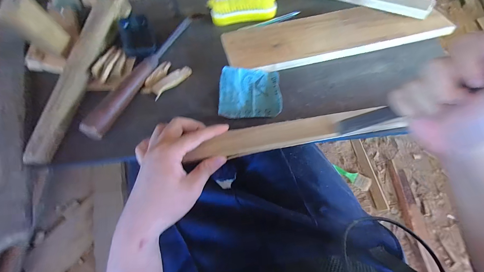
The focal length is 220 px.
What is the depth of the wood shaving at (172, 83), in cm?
36.4
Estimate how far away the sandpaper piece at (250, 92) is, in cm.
33.7
